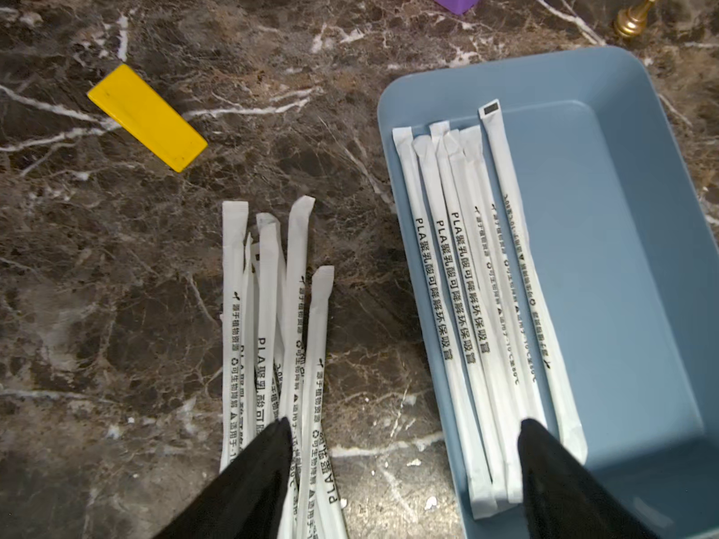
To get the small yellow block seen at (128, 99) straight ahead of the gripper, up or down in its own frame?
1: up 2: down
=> 1
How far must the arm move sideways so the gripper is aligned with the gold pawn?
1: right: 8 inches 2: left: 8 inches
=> 1
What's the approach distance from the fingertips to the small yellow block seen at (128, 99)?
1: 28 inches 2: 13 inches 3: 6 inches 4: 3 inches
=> 3
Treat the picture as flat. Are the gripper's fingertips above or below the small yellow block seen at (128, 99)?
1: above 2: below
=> 2
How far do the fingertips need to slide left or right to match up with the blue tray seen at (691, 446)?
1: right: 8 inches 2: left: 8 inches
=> 1
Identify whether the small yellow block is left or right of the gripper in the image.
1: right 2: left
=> 2
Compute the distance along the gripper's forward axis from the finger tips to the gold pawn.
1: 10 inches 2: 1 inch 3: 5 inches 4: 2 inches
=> 1
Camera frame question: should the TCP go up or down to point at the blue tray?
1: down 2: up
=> 1
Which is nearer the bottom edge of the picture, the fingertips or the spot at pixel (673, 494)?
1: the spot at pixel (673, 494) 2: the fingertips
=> 1
